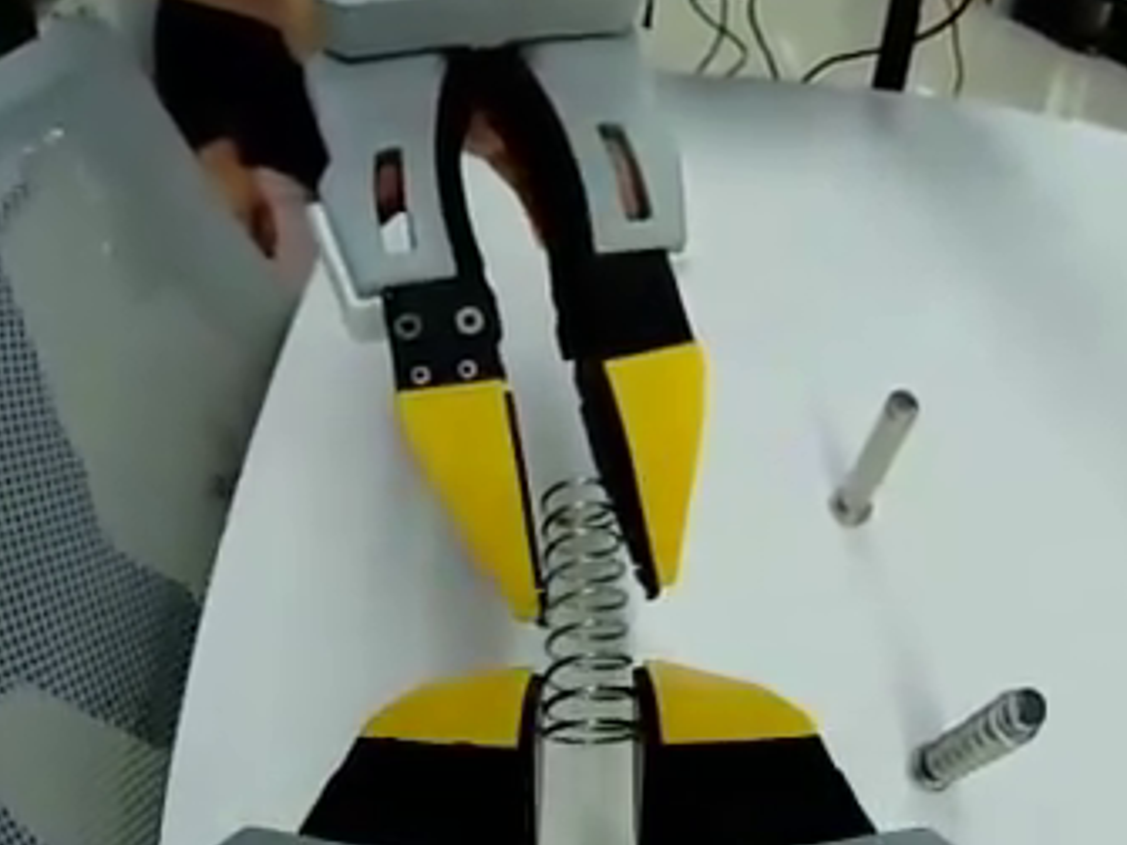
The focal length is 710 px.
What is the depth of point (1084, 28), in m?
3.230
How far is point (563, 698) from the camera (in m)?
0.119
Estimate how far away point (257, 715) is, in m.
0.185
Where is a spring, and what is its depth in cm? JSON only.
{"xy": [590, 708], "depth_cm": 11.9}
